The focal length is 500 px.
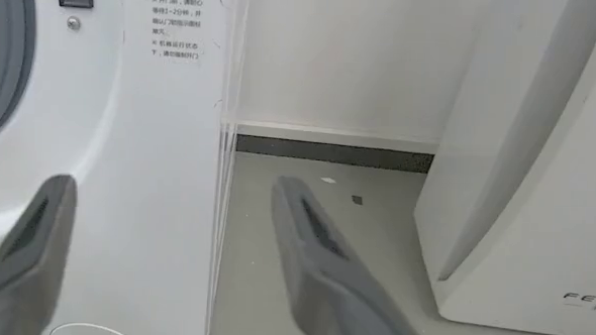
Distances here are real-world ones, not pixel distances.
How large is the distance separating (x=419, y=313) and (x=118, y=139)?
21.88 inches

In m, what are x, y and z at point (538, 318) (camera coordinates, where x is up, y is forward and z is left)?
(-0.192, 0.720, -0.296)

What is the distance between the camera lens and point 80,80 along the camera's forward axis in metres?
0.328

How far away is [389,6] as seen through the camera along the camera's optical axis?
0.821m

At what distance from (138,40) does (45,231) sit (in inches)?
9.16

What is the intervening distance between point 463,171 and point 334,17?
1.027 ft

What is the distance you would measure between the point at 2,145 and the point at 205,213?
177 millimetres

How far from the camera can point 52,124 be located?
351 mm

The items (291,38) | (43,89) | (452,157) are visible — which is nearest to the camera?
(43,89)

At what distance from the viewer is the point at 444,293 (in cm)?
72.2

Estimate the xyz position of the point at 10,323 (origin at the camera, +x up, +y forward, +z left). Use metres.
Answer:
(-0.024, 0.066, 0.042)

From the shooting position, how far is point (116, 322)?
18.63 inches

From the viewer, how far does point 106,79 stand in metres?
0.328

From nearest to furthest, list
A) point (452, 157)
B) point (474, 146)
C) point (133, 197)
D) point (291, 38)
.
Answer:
1. point (133, 197)
2. point (474, 146)
3. point (452, 157)
4. point (291, 38)

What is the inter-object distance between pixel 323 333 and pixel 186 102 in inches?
9.96

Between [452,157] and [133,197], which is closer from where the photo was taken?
[133,197]

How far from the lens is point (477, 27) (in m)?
0.839

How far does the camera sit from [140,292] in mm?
442

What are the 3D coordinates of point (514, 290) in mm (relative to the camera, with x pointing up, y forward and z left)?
(-149, 684, -254)

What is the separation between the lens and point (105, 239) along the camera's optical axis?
398 millimetres

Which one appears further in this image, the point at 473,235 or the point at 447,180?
the point at 447,180

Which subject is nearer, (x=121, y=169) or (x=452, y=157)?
(x=121, y=169)

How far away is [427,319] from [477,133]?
264 millimetres
